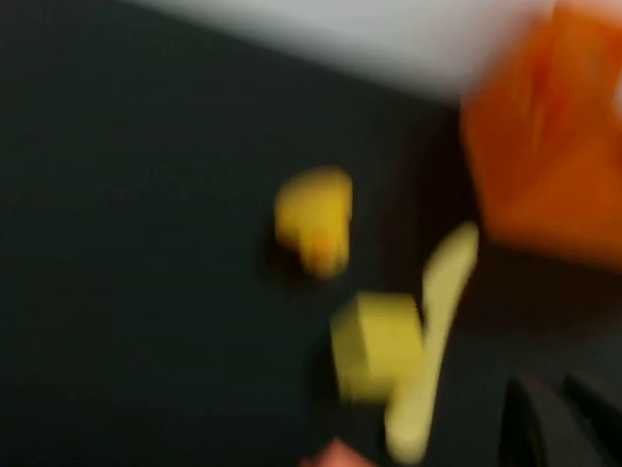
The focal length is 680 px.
Which is nearer to the camera, would you say: point x=236, y=61 or point x=478, y=368? Reply in plain English.
When point x=236, y=61 and point x=478, y=368 are compared by distance to the camera, the closer is point x=478, y=368.
Is it point x=598, y=101 or point x=200, y=341 that's farther from the camera? Reply in plain English.
Of point x=598, y=101 and point x=200, y=341, the one farther from the camera is point x=598, y=101.
What depth would a depth sensor at the camera report for point x=333, y=390? Report lengths in inches. Reply in plain English.
Seen from the camera, point x=333, y=390 lies at a depth of 14.8 inches.
So how far away from us is point x=72, y=125 in this picture? Report lengths in inches. Reply in plain English.
Looking through the camera, point x=72, y=125 is about 16.3 inches away.
What is the direct line distance between point x=598, y=101 and point x=200, y=341? Report lengths in inches. Reply in plain English.
The actual distance between point x=598, y=101 and point x=200, y=341 is close to 11.1 inches.
